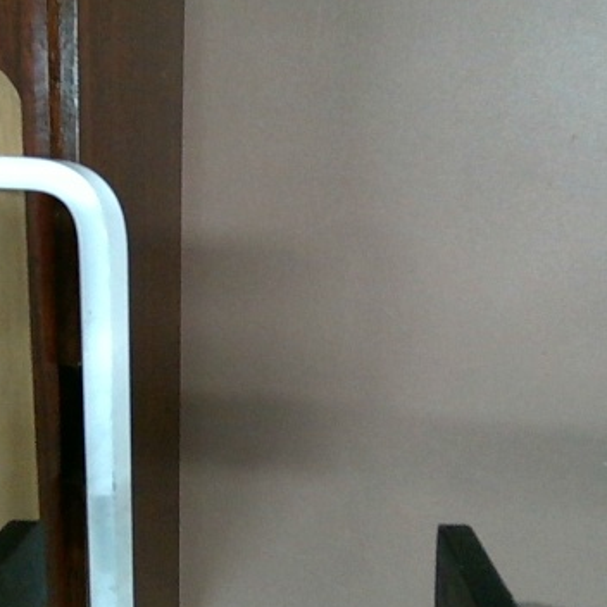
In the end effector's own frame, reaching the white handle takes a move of 3.7 cm left, 9.0 cm up and 0.4 cm back.
